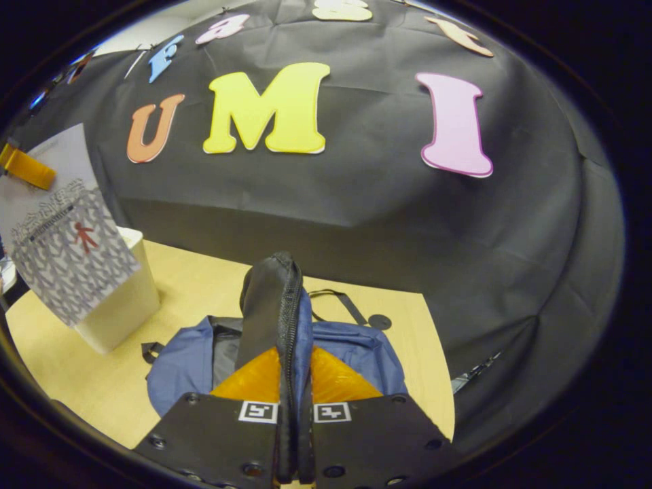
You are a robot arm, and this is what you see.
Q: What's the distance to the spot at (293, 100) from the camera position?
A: 40.8 centimeters
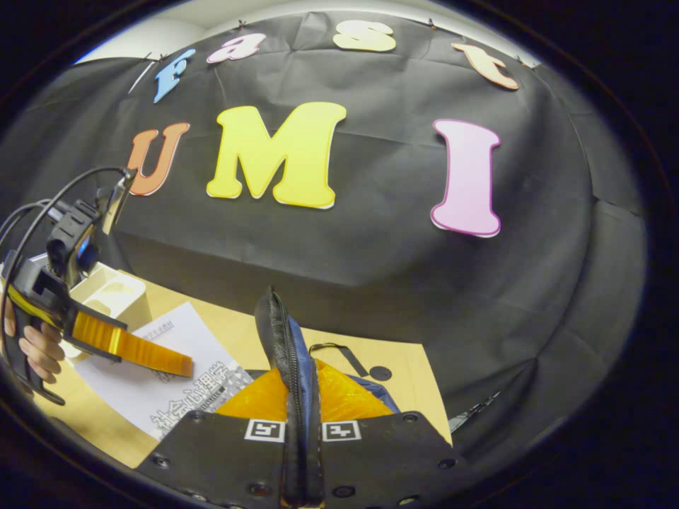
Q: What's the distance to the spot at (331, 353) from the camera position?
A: 51.9 centimeters
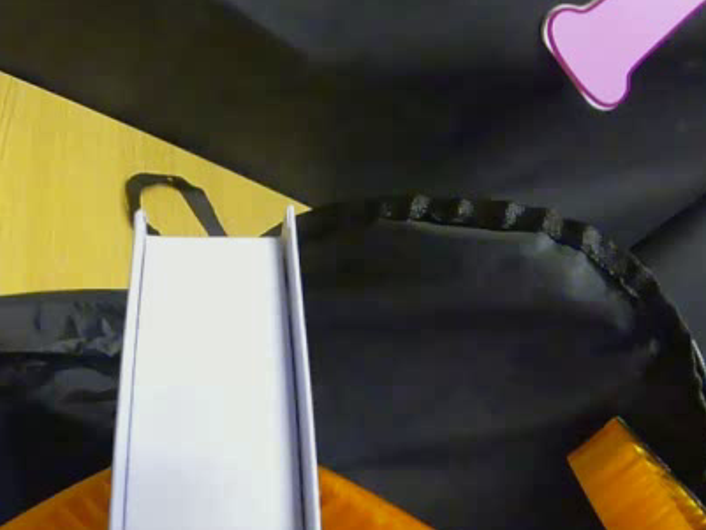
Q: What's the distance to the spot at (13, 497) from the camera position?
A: 19.6 centimeters
